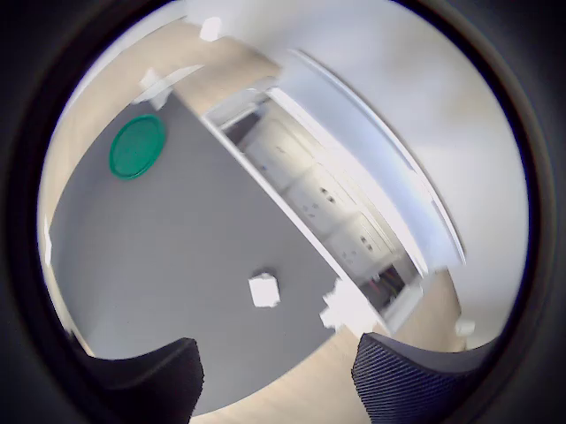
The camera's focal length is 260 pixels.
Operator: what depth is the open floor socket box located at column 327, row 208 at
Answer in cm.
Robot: ~35.5 cm
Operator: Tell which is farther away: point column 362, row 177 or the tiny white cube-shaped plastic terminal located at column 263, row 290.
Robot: point column 362, row 177
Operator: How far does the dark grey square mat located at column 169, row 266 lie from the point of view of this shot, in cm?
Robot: ~21.4 cm
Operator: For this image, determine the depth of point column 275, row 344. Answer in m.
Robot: ~0.222 m
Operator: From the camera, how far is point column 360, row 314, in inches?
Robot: ~9.6 in
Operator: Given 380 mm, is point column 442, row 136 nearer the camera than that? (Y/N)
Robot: Y
